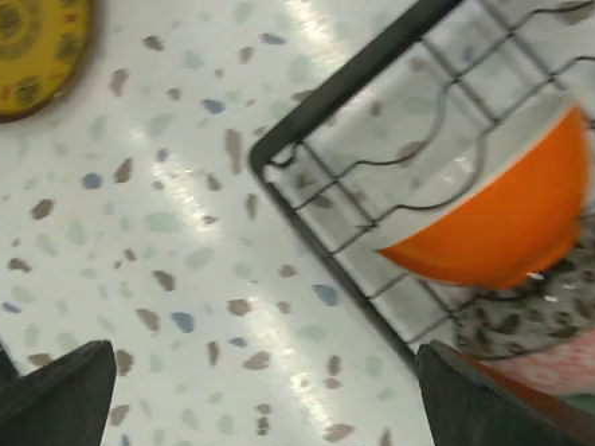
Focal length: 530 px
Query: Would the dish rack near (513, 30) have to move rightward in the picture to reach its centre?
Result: no
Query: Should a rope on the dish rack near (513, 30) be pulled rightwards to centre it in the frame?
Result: no
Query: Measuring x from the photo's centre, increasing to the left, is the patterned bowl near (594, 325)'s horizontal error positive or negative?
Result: negative
